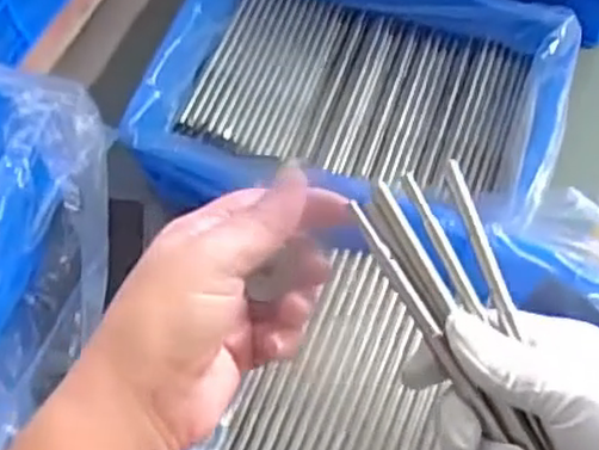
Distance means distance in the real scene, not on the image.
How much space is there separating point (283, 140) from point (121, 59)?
0.791 ft

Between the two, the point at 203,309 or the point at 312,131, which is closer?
the point at 203,309

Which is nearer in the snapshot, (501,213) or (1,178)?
(1,178)

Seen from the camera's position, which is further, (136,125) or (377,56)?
(377,56)

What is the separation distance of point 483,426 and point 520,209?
18.02 inches

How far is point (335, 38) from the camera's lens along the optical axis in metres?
0.995

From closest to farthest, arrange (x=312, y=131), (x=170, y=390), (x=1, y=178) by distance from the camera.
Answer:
(x=170, y=390)
(x=1, y=178)
(x=312, y=131)

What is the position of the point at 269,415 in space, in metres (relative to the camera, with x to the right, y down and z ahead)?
(-0.024, 0.153, 0.694)

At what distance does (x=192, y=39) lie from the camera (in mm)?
924

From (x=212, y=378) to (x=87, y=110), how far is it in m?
0.359

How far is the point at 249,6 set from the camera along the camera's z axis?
39.24 inches

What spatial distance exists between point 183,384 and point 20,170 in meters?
0.328

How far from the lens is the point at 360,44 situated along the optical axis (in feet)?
3.241

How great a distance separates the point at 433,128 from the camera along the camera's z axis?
2.992ft

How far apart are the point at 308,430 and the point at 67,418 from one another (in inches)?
15.66

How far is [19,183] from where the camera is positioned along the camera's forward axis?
1.992 ft

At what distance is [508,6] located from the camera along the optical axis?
0.918 metres

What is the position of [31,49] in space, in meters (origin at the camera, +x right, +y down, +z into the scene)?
(-0.279, -0.184, 0.886)

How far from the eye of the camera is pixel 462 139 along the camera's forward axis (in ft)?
2.929

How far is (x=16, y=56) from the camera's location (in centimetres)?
87.8

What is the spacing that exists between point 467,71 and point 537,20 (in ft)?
0.313

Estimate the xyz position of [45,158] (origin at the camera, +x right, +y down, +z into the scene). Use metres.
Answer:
(-0.181, -0.049, 0.613)

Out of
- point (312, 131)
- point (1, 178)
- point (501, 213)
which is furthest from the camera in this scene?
point (312, 131)
